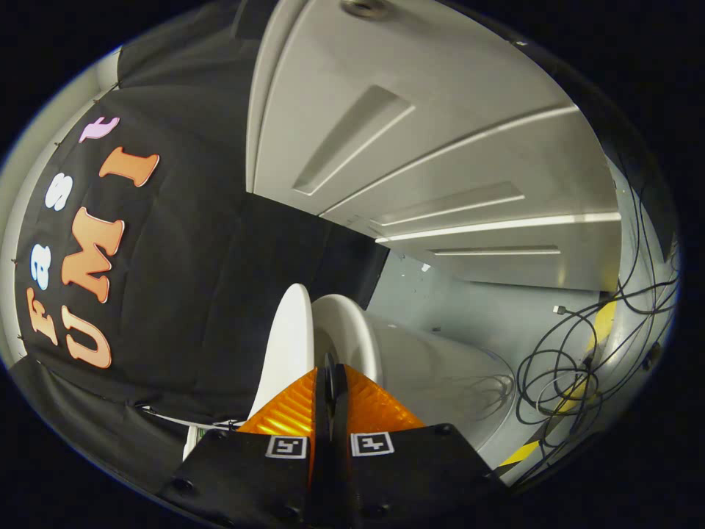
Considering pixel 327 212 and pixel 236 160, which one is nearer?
pixel 327 212

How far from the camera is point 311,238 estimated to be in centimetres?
105.4

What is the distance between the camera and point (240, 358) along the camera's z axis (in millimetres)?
974

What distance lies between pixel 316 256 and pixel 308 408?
998 mm

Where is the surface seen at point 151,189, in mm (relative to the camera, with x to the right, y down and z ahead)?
(-841, -384, 713)

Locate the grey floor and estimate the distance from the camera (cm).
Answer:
(485,316), 53.3 cm

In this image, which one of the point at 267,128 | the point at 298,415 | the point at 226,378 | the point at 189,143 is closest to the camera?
the point at 298,415

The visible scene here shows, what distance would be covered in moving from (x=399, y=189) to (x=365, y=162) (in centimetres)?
4.9

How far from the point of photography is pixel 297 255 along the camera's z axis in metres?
1.035

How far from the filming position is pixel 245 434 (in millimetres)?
60

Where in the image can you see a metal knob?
(365, 7)

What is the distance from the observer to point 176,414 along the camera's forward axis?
820 millimetres

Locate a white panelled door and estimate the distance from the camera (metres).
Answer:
[410,147], 0.145 metres

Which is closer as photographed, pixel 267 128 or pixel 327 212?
pixel 267 128

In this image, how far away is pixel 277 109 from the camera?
13.0 centimetres

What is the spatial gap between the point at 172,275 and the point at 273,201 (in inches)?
22.25

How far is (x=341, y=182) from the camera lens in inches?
9.25

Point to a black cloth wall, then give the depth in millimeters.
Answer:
(198, 280), 851 millimeters

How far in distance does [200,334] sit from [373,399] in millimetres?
1067

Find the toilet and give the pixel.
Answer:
(425, 368)

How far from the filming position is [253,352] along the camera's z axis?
99.9 cm

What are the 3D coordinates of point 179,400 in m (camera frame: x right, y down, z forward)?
(-0.935, 0.853, 0.858)

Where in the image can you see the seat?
(346,330)
